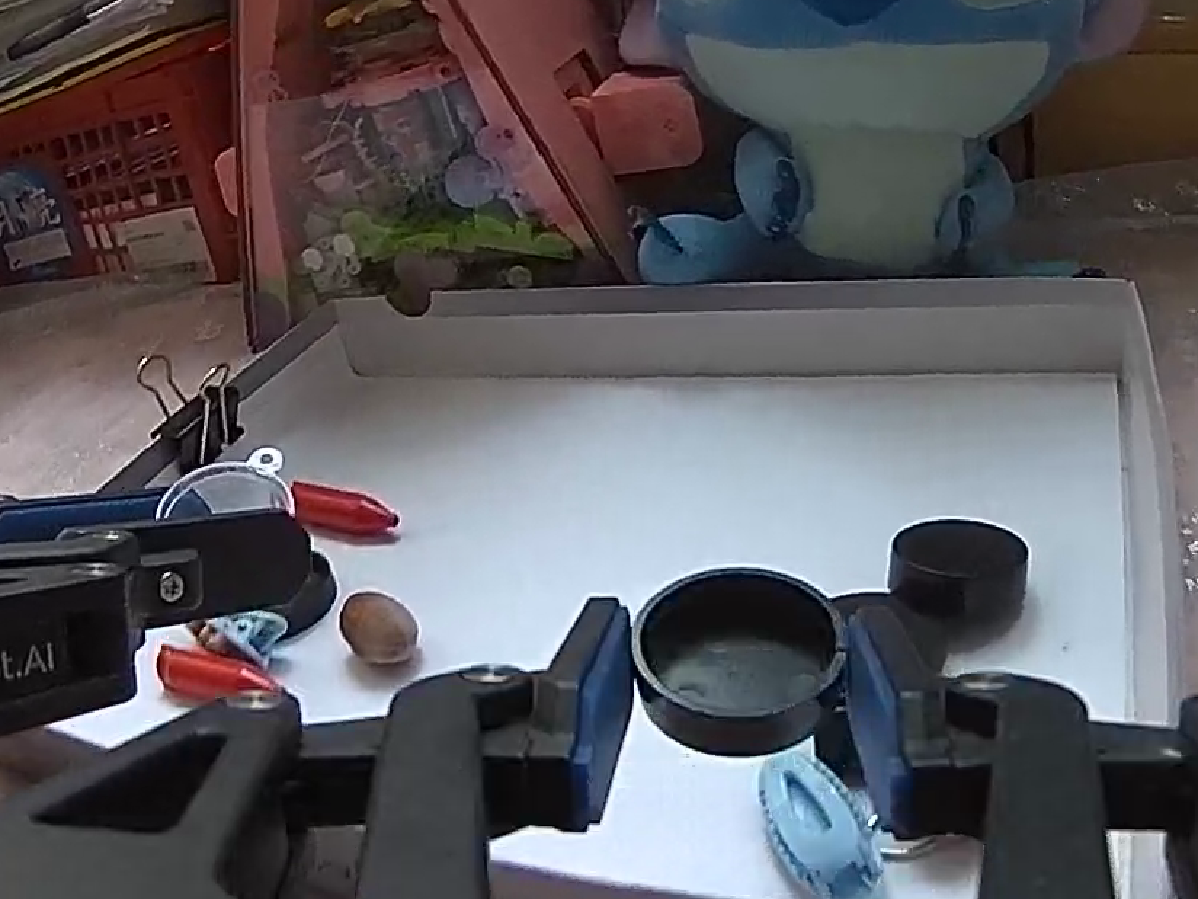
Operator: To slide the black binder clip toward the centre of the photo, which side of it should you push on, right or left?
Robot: left
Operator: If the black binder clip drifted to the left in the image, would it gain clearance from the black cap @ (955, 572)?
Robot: yes
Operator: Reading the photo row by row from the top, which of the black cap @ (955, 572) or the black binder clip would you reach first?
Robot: the black binder clip
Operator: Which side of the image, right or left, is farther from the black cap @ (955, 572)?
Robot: left
